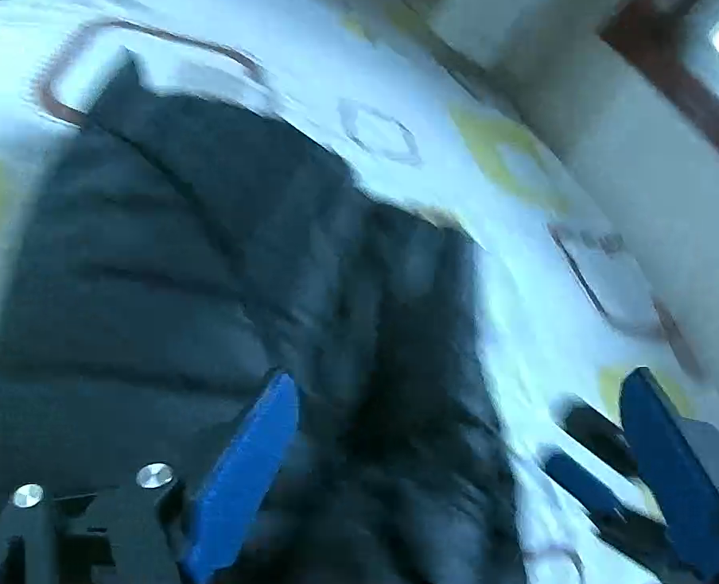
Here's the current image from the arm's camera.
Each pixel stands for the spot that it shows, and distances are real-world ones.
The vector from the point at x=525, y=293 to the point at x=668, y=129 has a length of 21.0in.
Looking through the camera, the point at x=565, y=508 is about 13.9in away.
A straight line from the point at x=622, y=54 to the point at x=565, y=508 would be 36.9in long.
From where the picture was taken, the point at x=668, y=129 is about 29.7in away.
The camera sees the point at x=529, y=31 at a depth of 34.0in.
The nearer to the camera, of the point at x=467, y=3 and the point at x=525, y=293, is the point at x=525, y=293.
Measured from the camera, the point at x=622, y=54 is 33.5in away.
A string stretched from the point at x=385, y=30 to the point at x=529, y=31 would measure 12.1in.
